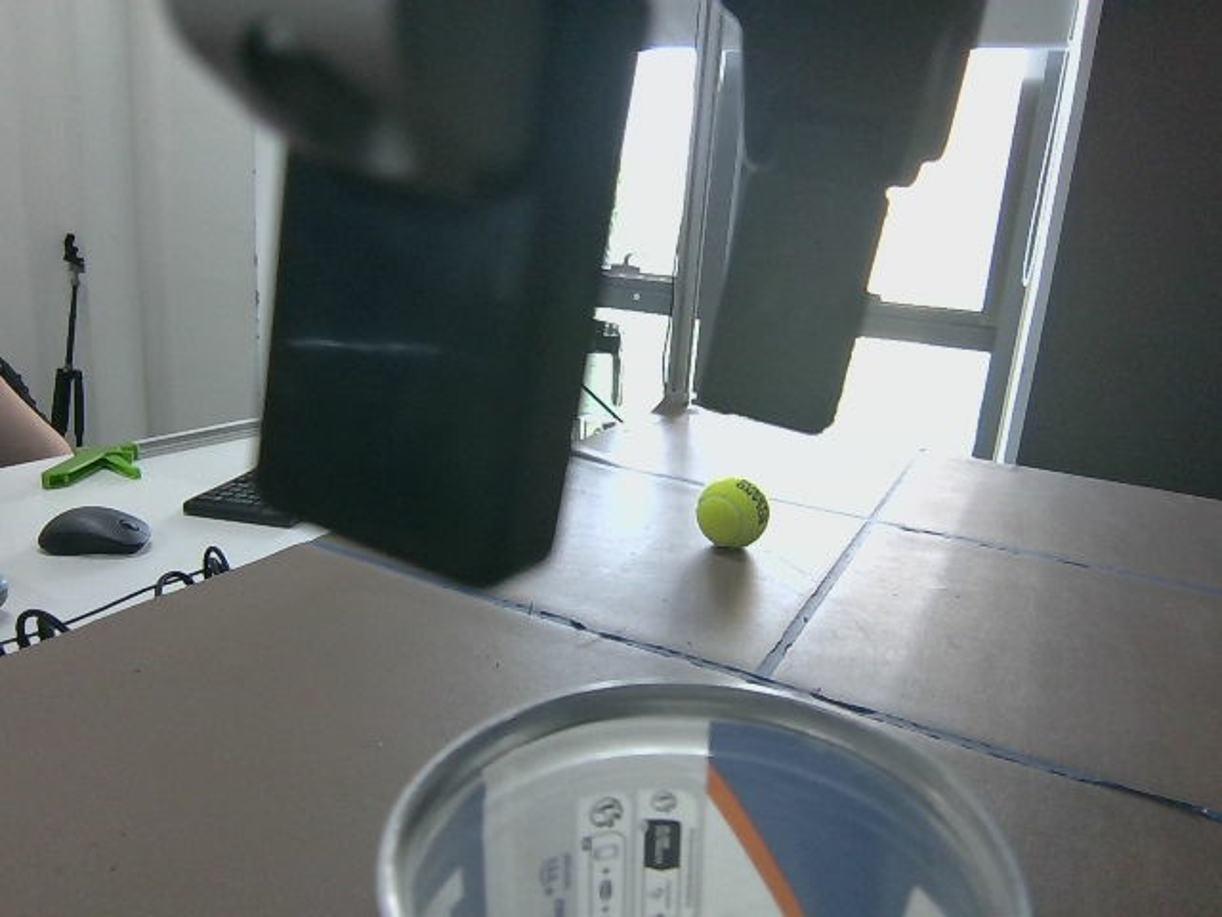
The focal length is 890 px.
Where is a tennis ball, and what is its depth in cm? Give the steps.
Pixel: (732, 507)
Endpoints: (697, 512), (768, 512)
Apparent size = 768 − 697 = 71 px
True size ≈ 6.3 cm
Distance from the camera = focal length × true size ÷ apparent size = 890 × 6.3 ÷ 71 = 79.0 cm
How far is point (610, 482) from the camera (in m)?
1.002
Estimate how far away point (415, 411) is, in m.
0.100
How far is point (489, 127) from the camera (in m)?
0.085
